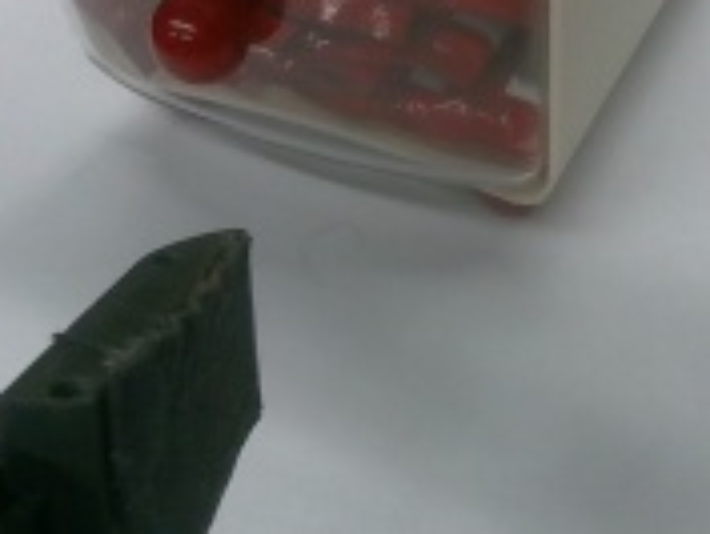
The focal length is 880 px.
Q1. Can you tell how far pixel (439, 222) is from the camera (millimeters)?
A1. Pixel (439, 222) sits about 199 mm away.

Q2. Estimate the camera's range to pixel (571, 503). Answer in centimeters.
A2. Roughly 15.0 cm from the viewpoint.

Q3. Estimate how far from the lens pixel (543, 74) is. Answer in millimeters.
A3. Roughly 151 mm.

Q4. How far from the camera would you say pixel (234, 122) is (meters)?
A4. Roughly 0.200 m.

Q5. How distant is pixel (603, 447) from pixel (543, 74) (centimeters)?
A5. 6.8 cm or so.

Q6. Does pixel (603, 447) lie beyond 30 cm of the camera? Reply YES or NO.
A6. NO

